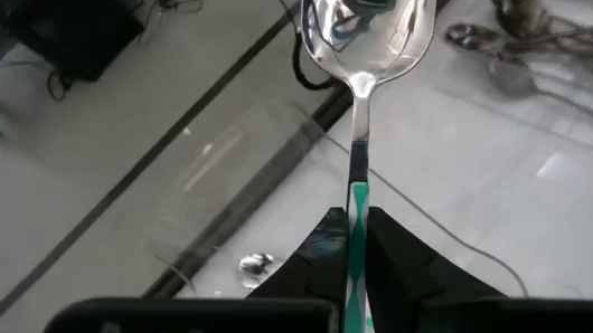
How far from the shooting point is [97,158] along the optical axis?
6.374 ft

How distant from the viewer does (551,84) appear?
0.332 meters

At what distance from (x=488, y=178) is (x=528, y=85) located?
0.344 feet

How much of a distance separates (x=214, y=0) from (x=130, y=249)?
4.934 ft

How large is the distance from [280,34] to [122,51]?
42.05 inches

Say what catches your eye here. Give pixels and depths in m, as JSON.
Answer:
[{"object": "shiny silver-bowled spoon", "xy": [368, 18], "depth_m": 0.099}]

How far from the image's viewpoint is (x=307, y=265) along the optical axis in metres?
0.070

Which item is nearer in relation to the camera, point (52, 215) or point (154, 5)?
point (52, 215)

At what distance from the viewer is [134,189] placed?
176.0 cm

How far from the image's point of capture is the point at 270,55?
1.848m

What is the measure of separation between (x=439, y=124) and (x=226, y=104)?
153.0 cm

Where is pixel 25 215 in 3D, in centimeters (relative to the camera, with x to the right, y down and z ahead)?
(-140.4, 25.3, 194.4)

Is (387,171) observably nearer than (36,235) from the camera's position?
Yes

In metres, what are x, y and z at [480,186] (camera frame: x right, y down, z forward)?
(0.169, 0.018, 0.322)

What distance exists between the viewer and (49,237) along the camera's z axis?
5.930 feet

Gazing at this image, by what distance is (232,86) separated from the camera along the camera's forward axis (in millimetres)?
1835

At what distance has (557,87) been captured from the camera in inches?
12.93

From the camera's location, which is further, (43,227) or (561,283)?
(43,227)
